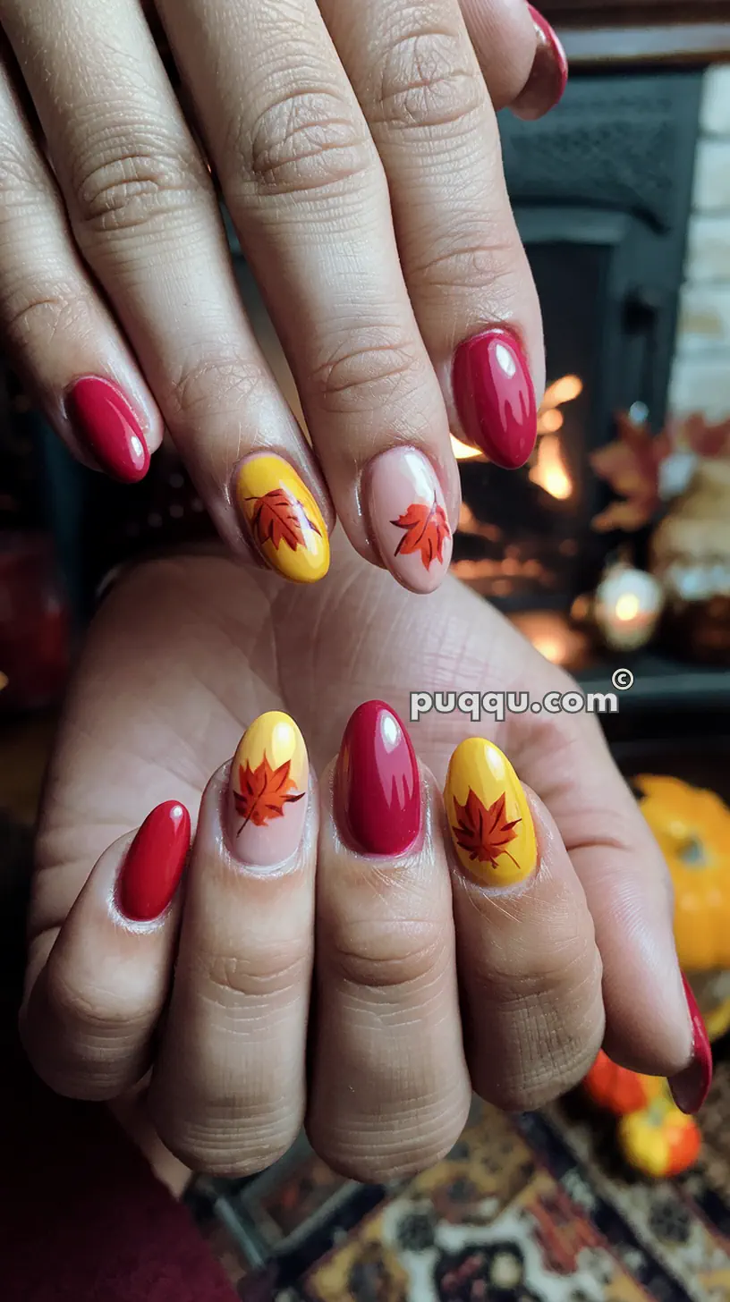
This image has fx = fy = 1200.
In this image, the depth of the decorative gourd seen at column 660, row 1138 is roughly 84.6 cm.
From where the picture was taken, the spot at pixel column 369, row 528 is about 42.7 cm away.
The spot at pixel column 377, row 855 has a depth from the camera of 42.4 cm.
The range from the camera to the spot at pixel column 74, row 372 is 41.9 cm.
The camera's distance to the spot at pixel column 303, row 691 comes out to 54.9 cm.
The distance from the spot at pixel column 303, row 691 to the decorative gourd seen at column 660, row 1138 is 50.1 cm.
